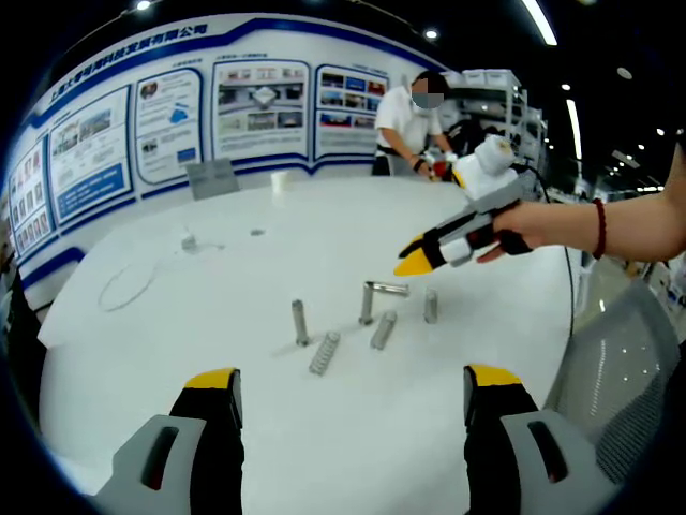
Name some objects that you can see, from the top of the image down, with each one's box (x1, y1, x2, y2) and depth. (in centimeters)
- white storage box: [437, 99, 462, 131]; 208.5 cm
- white cup: [270, 171, 289, 195]; 85.8 cm
- white cable: [98, 226, 225, 312]; 42.0 cm
- metal pin: [358, 281, 409, 325]; 26.8 cm
- metal pin: [424, 289, 438, 324]; 29.4 cm
- metal pin: [292, 299, 311, 347]; 23.5 cm
- metal pin: [371, 311, 397, 351]; 24.0 cm
- metal pin: [309, 332, 340, 376]; 22.5 cm

